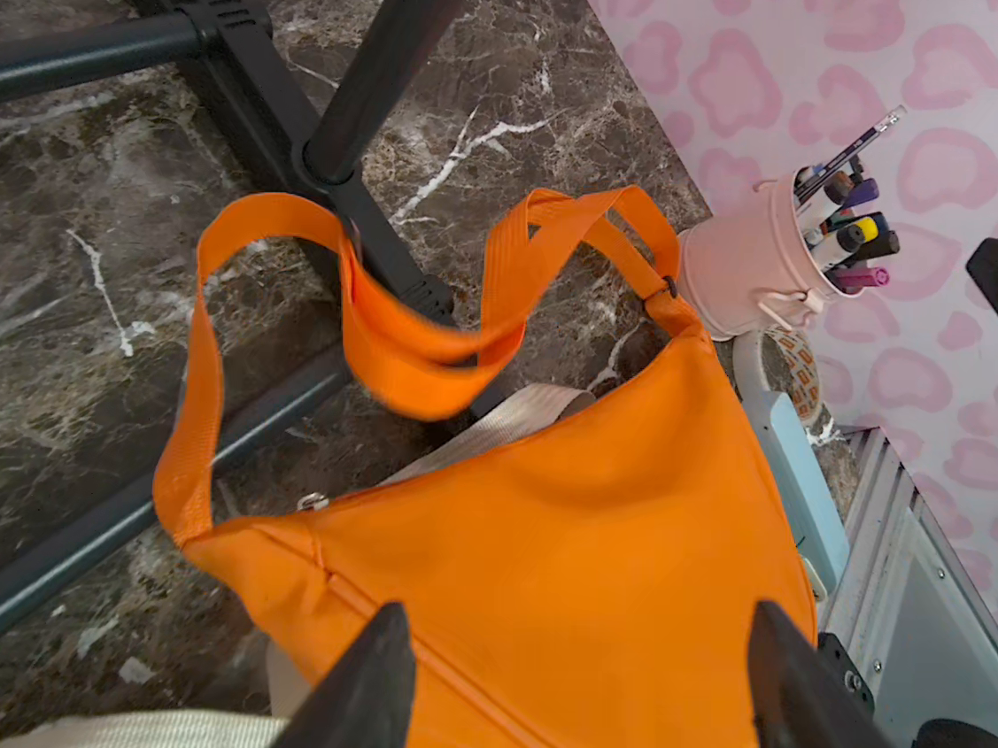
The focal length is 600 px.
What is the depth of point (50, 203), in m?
0.247
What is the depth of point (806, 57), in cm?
49.2
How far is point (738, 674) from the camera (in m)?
0.252
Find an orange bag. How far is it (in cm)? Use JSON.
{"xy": [583, 559], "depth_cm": 24.1}
